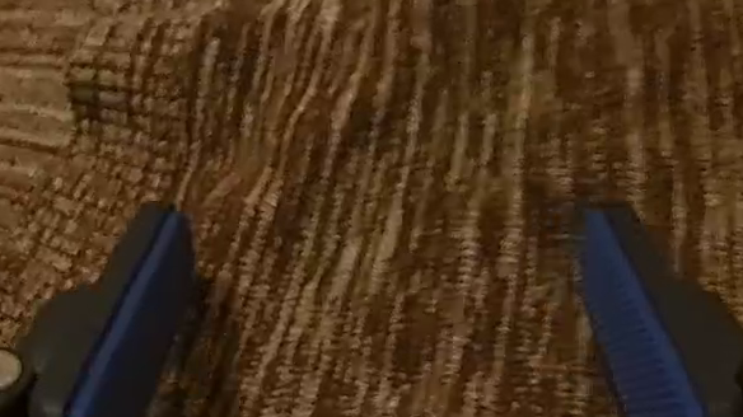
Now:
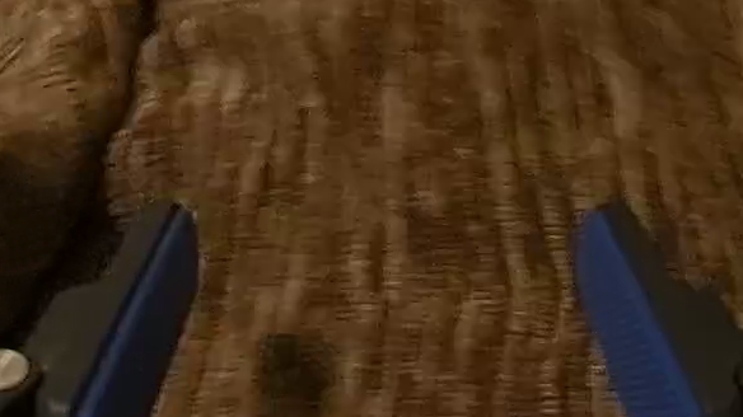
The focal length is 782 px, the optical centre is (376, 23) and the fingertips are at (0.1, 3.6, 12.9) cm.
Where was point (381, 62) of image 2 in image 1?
[518, 23]
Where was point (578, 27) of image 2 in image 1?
[729, 24]
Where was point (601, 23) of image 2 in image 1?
out of view
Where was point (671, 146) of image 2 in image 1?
out of view
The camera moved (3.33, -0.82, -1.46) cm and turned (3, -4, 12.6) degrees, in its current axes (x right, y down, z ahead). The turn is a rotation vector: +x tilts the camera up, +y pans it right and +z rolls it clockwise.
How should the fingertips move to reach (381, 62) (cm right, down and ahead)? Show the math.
Same point in image 1: (518, 23)
Lens distortion: small
Without the rotation = (518, 23) rotated by (-3, 4, -12.6) degrees = (576, 26)
Parallax in x = 576 - 381 = 195 px
Pixels from centre = 576 - 376 = 200 px
Depth = (focal length * move right - pixels from centre * move ahead) / parallax = (782 * 3.33 - 200 * (-1.46)) / 195 = (2604.06 - (-292)) / 195 = 2896.06 / 195 = 14.9 cm
Right of the camera = (x - centre x) * depth / focal length = (381 - 376) * 14.9 / 782 = 0.1 cm
Down from the camera = (y - centre y) * depth / focal length = (62 - 23) * 14.9 / 782 = 0.7 cm
From the fingertips = (right, down, depth) - fingertips = (0.1, 0.7, 14.9) - (0.1, 3.6, 12.9) = (0.0, -2.9, 2.0) cm
Between the fingers? no
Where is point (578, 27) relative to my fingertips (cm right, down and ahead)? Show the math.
Same point in image 1: (729, 24)
Lens distortion: too large to triangulate
Depth ~ 13.3 cm
Right of the camera = (x - centre x) * depth / focal length = (578 - 376) * 13.3 / 782 = 3.4 cm
Down from the camera = (y - centre y) * depth / focal length = (27 - 23) * 13.3 / 782 = 0.1 cm
From the fingertips = (right, down, depth) - fingertips = (3.4, 0.1, 13.3) - (0.1, 3.6, 12.9) = (3.3, -3.5, 0.4) cm
Between the fingers? no
